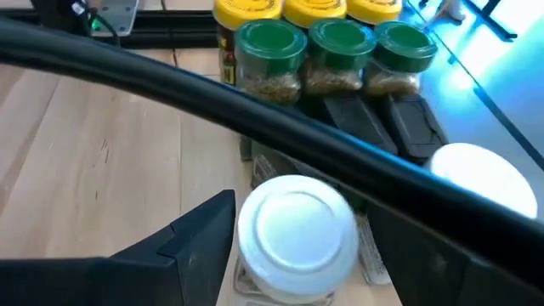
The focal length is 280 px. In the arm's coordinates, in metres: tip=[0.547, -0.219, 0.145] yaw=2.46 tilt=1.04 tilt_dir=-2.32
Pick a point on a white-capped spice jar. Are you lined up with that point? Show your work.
White-capped spice jar: pixel (297, 234)
Where the gripper would land if lowered vertically: (301, 201)
Gap right in the image ≈ -0.005 m
Gap up in the image ≈ -0.017 m
Image right, in the arm's axes = (cos(yaw), sin(yaw)) = (cos(2.46), sin(2.46)) = (-0.777, 0.630)
Image up, in the arm's axes = (-sin(yaw), cos(yaw)) = (-0.630, -0.777)
Move = gap right × image right + gap up × image up = -0.005 × (-0.777, 0.630) + (-0.017) × (-0.630, -0.777) = (0.015, 0.010) m
New position = tip + move = (0.547, -0.219) + (0.015, 0.010) = (0.562, -0.209) m
Length of the move = √(0.015² + 0.010²) = 0.018 m
Lined up (within 0.02 m)? 0.018 < 0.02, so yes
